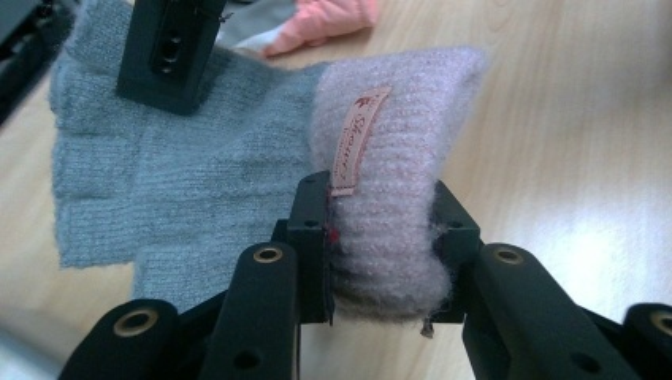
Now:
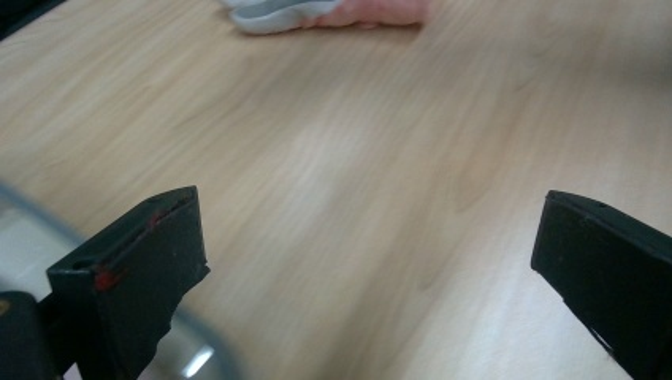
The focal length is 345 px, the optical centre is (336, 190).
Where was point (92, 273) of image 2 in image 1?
on the gripper
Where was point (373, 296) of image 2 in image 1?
[371, 335]
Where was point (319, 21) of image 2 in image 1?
[268, 51]
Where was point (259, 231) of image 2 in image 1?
hidden
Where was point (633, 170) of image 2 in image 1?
[621, 134]
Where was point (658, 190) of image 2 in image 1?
[653, 151]
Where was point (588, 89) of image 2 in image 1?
[559, 52]
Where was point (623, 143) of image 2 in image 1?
[606, 105]
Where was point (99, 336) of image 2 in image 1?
on the gripper
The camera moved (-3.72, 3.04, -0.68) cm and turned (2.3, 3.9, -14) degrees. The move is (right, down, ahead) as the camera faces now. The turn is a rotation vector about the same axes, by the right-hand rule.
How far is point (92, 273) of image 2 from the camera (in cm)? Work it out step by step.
In image 1: it moves with the camera, so can't triangulate
Depth by eye ≈ 5.5 cm
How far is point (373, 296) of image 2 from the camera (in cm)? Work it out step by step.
In image 1: (371, 335)
Lens distortion: small
With the camera's turn undone = (371, 335) rotated by (-2.3, -3.9, 14) degrees = (310, 353)
Parallax in x = 310 - 373 = -63 px
Pixels from centre = 310 - 336 = -26 px
Depth = (focal length · move right - pixels from centre · move ahead) / parallax = (345 · (-3.72) - (-26) · (-0.68)) / (-63) = (-1283.4 - 17.68) / (-63) = -1301.08 / (-63) = 20.7 cm
